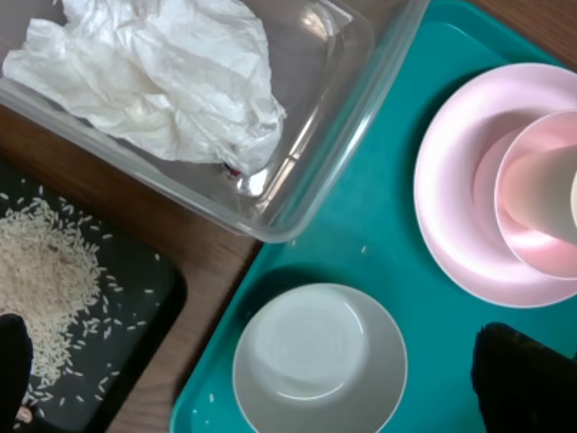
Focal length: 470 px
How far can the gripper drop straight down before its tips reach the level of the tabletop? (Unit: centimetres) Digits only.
25.8
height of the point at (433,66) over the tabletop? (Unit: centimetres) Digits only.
0.0
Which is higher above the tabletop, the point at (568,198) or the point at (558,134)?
point at (568,198)
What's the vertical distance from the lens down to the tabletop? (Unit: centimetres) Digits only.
35.2
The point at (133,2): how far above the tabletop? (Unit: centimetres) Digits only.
4.5
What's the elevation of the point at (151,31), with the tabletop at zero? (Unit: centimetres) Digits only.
5.5
